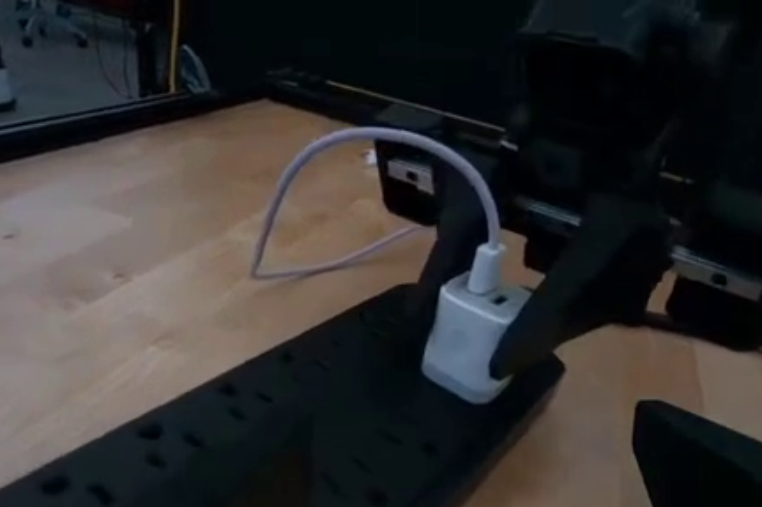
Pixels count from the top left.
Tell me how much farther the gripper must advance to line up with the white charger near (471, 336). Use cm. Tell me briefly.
Around 10.3 centimeters to go.
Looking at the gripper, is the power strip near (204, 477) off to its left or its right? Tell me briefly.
That's left.
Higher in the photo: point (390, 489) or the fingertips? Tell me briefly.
The fingertips are higher in the photo.
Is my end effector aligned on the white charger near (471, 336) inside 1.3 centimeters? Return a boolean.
false
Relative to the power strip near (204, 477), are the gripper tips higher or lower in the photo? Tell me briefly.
The gripper tips are higher in the photo.
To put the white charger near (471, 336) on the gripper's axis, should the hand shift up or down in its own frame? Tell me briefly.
Move down.
